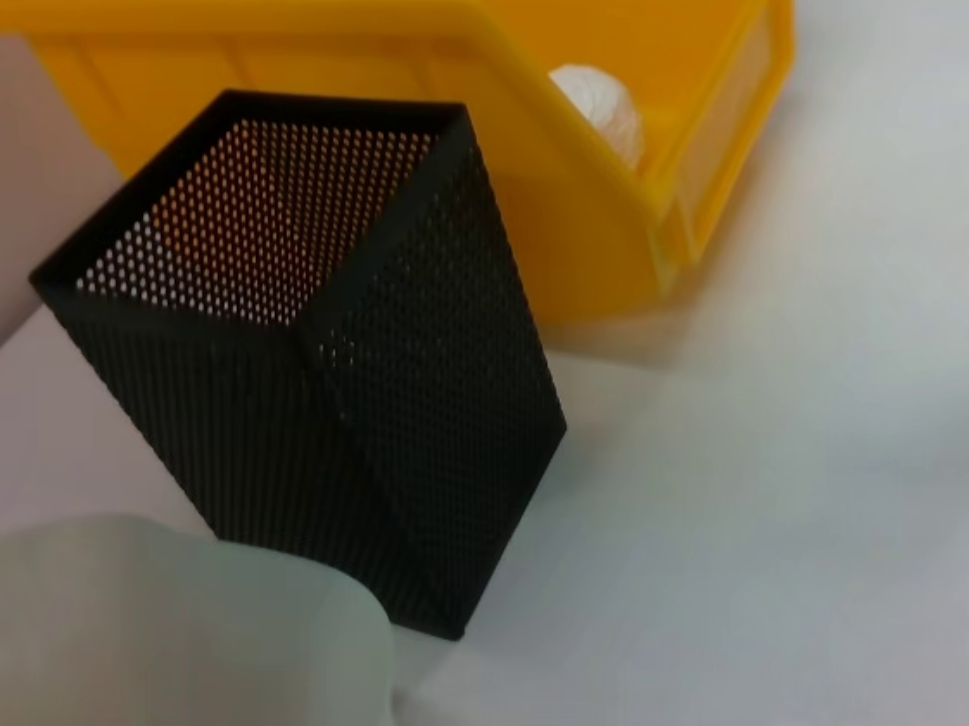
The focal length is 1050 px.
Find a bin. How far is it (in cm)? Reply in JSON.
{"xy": [315, 237], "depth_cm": 28.5}
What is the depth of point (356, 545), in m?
0.24
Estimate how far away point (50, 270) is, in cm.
22.4
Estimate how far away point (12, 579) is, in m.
0.24
